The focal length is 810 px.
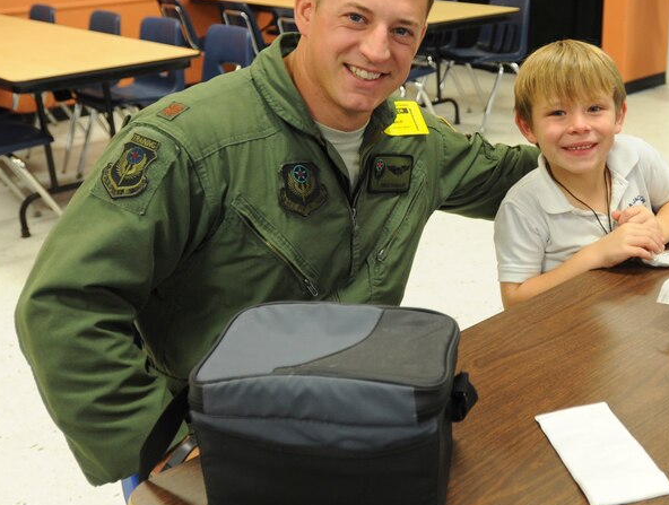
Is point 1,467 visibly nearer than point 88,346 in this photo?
No

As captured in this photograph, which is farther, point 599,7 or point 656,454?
point 599,7

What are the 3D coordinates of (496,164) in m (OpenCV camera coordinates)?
(0.34, -0.18, 1.68)

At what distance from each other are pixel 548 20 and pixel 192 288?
21.8 ft

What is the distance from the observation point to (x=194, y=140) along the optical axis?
1.24 m

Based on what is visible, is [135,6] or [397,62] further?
[135,6]

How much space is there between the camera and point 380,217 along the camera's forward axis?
4.64ft

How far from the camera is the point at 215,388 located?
2.62 ft

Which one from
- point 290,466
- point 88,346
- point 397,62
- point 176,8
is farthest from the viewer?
point 176,8

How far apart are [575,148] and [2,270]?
2.74m

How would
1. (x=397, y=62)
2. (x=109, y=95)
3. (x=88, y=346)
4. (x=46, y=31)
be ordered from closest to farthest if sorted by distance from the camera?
(x=88, y=346), (x=397, y=62), (x=109, y=95), (x=46, y=31)

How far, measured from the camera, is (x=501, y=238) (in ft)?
5.32

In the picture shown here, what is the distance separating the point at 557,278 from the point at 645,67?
5331mm

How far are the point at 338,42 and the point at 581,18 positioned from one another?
6.24 meters

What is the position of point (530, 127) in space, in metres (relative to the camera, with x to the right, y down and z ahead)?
(0.40, -0.26, 1.63)

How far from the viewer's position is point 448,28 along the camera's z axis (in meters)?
4.81

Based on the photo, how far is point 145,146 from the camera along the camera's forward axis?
3.94 feet

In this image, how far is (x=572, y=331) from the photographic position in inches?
47.2

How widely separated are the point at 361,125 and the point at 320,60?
0.49ft

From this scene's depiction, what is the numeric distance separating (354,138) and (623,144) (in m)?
0.63

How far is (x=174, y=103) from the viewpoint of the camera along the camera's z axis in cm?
129

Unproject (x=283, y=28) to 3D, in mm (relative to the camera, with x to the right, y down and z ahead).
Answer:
(-360, -1570, 5651)

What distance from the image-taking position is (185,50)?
406 centimetres
